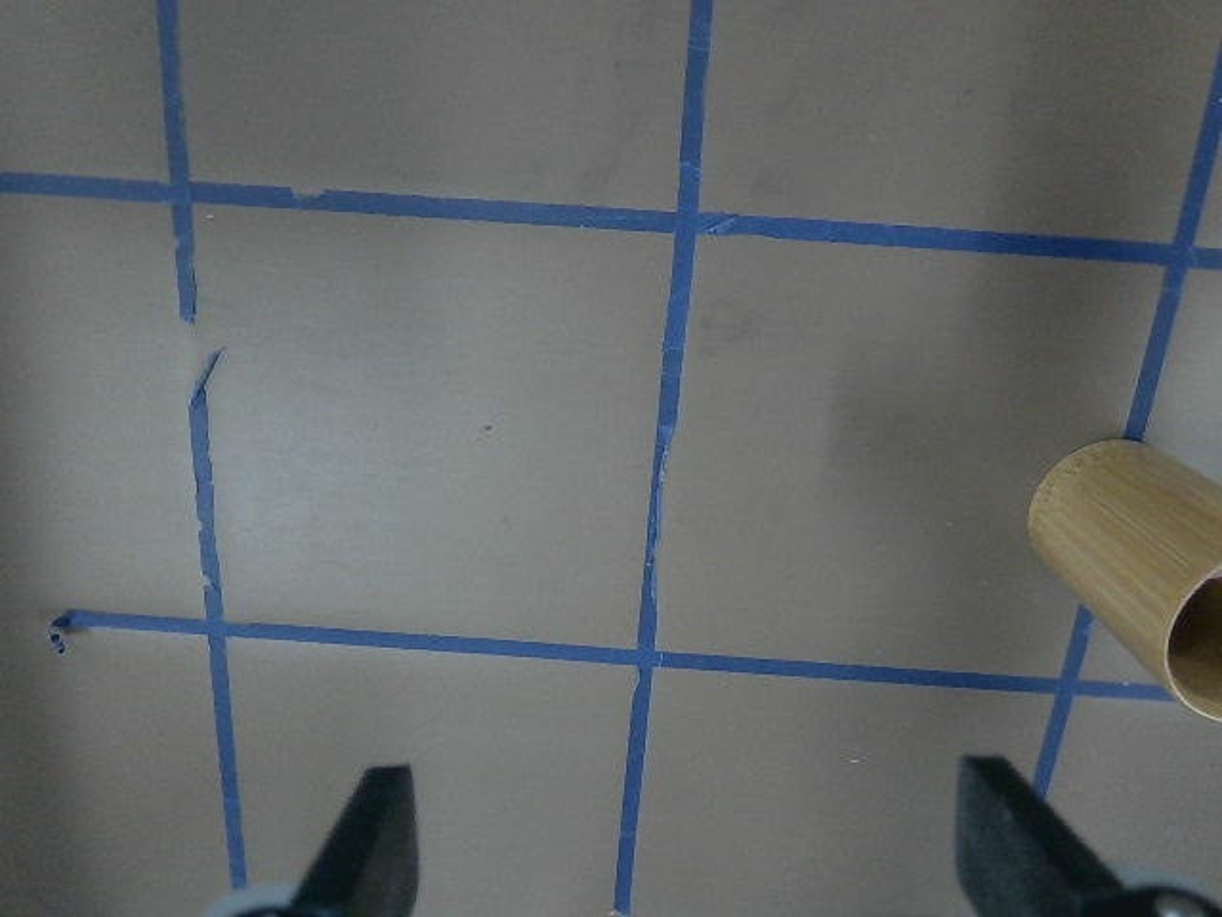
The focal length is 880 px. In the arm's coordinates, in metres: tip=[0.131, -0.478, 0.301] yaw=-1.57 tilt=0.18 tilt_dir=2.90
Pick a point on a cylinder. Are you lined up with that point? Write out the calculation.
Cylinder: at (1127, 524)
Where the gripper would land: (664, 416)
Gap right in the picture ≈ 0.205 m
Gap up in the picture ≈ -0.035 m
Picture right, in the arm's axes = (cos(yaw), sin(yaw)) = (cos(-1.57), sin(-1.57)) = (0.001, -1.000)
Picture up, in the arm's axes = (-sin(yaw), cos(yaw)) = (1.000, 0.001)
Move = gap right × picture right + gap up × picture up = 0.205 × (0.001, -1.000) + (-0.035) × (1.000, 0.001) = (-0.035, -0.205) m
New position = tip + move = (0.131, -0.478) + (-0.035, -0.205) = (0.096, -0.683) m
Distance to move = √((-0.035)² + (-0.205)²) = 0.208 m
Lined up (within 0.02 m)? 0.208 ≥ 0.02, so no
